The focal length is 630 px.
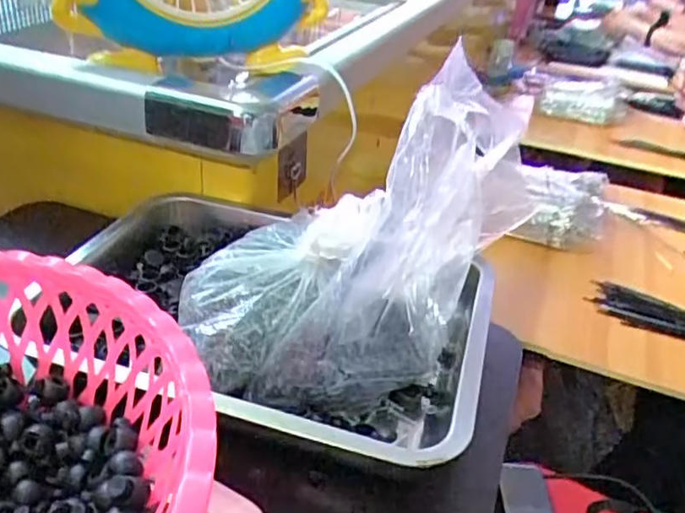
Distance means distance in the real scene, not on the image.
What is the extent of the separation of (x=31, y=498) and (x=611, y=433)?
4.873 ft

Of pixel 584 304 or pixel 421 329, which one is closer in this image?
pixel 421 329

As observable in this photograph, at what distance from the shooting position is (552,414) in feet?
4.965

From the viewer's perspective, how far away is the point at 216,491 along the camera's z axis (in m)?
0.351

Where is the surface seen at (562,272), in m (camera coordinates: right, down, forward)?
(0.357, 0.027, 1.048)

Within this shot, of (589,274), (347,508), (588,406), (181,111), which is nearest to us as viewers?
(347,508)

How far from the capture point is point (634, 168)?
1.535 meters

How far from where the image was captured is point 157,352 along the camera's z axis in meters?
0.324

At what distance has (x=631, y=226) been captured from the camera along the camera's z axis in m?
1.108

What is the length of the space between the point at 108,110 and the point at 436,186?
12.59 inches

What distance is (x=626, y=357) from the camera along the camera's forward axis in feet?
2.893

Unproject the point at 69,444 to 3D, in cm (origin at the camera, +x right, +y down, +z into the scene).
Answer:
(-14.8, 10.2, 33.6)

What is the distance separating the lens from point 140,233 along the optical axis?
54.3cm

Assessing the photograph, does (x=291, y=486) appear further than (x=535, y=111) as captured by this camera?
No

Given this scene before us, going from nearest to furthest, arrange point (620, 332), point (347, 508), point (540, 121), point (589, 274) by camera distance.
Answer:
point (347, 508), point (620, 332), point (589, 274), point (540, 121)

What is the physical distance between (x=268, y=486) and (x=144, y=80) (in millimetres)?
365

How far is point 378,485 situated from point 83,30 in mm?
496

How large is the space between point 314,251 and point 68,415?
18.6 centimetres

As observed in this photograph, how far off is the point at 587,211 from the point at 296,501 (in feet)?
2.938

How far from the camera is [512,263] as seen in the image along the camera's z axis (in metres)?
1.133

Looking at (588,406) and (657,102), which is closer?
(588,406)

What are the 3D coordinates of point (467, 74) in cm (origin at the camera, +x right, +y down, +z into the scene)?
(9.5, -13.9, 48.8)

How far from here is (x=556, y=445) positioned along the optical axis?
1510 mm
